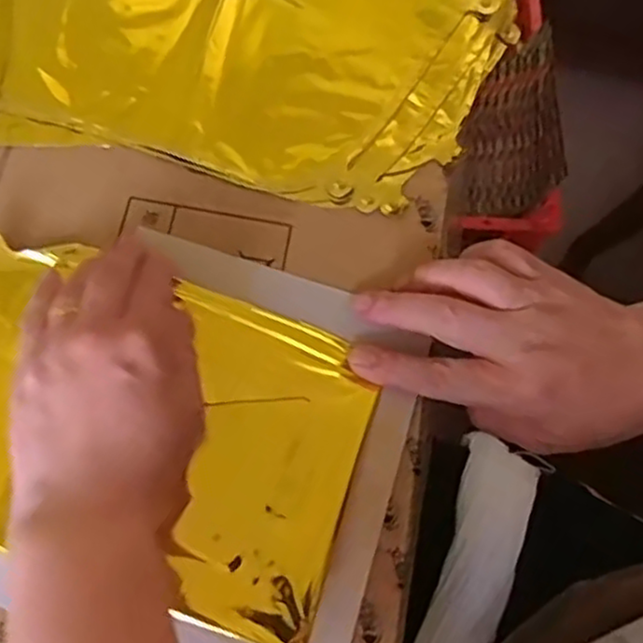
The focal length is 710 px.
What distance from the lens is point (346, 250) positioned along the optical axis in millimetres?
377

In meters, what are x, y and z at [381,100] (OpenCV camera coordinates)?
(0.034, -0.128, 0.413)

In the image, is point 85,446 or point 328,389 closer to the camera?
point 85,446

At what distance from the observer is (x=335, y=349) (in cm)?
35.8

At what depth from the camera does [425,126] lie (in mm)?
408

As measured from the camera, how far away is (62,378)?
282 millimetres

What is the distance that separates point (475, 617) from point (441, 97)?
343mm

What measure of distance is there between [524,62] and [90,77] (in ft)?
1.609

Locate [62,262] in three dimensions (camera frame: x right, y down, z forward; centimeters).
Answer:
(-13.4, -3.0, 35.8)

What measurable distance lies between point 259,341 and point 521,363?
4.86 inches

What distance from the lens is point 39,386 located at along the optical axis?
285mm

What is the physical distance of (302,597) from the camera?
1.040 feet

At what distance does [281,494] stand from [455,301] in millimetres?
120

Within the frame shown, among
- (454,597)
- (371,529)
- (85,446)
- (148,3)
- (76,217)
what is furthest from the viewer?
(454,597)

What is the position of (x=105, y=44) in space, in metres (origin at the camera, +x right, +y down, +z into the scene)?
(-0.128, -0.165, 0.410)

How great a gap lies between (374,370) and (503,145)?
0.437 m

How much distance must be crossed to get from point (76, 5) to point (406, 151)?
0.221m

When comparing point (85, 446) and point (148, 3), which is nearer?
point (85, 446)

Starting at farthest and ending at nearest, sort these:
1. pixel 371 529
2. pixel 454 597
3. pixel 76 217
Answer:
pixel 454 597 → pixel 76 217 → pixel 371 529

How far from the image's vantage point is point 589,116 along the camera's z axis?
161.7 cm

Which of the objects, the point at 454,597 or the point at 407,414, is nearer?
the point at 407,414

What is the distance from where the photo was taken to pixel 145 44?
1.354 feet

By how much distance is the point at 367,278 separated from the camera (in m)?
0.373
